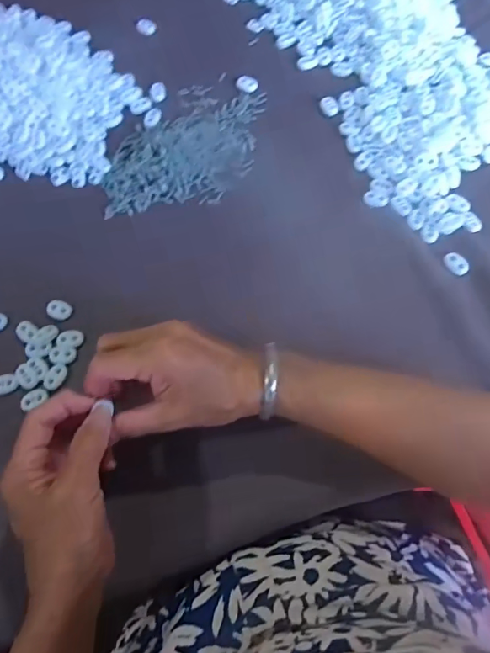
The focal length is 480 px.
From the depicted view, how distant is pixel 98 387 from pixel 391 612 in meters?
0.249

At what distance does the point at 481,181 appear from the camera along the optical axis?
46.2cm

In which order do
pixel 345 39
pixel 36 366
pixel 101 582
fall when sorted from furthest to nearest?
pixel 345 39 > pixel 36 366 > pixel 101 582

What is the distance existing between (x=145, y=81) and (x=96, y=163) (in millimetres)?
125

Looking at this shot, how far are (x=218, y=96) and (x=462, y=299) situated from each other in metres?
0.331

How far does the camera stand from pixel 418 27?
1.691 feet

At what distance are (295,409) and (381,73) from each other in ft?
1.264

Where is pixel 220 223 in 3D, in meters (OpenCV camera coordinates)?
(-0.031, -0.128, 0.599)

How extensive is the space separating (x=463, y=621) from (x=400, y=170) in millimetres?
374

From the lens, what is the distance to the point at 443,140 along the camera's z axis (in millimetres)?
467

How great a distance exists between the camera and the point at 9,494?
11.84 inches

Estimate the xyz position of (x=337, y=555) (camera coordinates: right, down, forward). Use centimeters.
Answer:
(6.7, 16.6, 35.0)

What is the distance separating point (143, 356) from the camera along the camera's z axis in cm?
31.9

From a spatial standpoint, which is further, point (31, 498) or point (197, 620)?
point (197, 620)

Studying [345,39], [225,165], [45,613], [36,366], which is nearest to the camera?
[45,613]

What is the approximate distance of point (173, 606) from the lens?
357 millimetres

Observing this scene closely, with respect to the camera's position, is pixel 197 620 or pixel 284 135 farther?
pixel 284 135

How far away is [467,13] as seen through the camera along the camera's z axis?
547 millimetres

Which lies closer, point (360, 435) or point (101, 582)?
point (101, 582)

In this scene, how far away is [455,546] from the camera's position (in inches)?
16.19

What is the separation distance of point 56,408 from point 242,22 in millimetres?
499

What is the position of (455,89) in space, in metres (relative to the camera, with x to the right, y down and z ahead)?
(0.215, -0.241, 0.492)

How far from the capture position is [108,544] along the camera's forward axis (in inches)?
12.17
